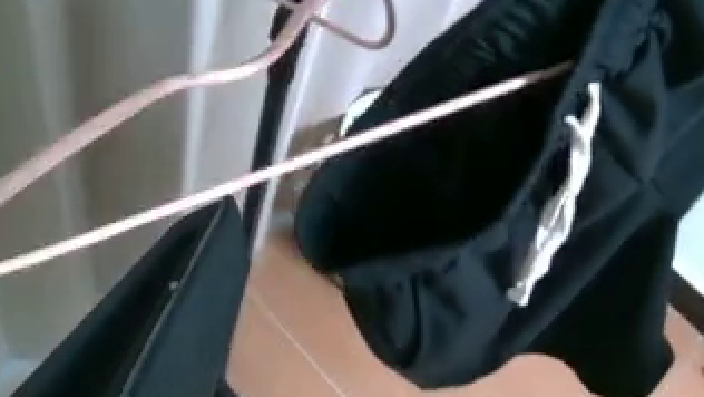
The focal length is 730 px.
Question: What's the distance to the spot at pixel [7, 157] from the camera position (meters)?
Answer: About 0.879 m.

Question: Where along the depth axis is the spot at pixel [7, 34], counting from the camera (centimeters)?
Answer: About 74.4 cm.

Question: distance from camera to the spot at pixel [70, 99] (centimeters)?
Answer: About 93.7 cm.

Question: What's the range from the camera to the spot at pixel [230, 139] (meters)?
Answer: About 1.242 m.

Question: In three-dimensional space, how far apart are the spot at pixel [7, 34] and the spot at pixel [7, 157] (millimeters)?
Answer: About 183 mm.

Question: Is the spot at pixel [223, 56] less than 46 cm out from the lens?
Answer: Nope.

